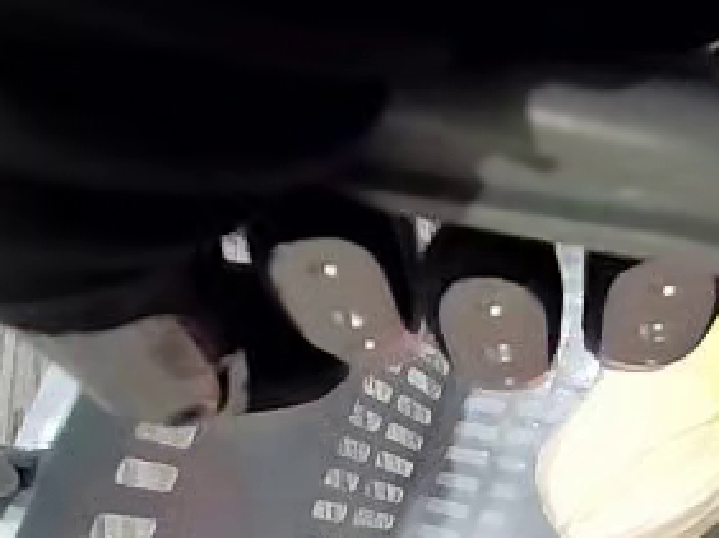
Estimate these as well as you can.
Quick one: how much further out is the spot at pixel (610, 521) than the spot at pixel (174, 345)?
7.0 in.

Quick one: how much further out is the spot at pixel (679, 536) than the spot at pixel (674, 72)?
7.5 in.

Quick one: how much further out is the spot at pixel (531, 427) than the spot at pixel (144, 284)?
10.6 in.

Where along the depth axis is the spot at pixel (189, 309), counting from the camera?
3.4 in.

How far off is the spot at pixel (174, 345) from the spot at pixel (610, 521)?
8.9 in.

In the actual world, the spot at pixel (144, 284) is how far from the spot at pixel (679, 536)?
9.5 in.

